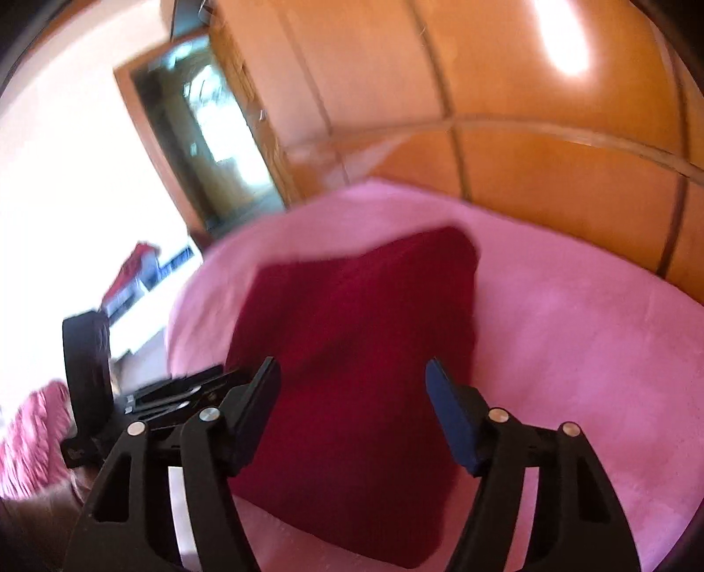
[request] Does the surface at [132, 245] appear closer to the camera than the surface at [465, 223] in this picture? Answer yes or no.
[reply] no
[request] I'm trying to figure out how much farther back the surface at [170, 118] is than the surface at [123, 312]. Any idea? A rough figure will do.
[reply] 2 feet
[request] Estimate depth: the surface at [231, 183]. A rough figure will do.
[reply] 9 feet
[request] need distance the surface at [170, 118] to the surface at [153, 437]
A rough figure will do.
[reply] 11 feet
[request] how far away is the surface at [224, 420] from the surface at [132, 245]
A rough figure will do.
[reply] 7 feet
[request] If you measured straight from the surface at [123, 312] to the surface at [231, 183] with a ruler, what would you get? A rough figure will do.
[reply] 6 feet
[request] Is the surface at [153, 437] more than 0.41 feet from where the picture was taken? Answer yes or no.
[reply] no
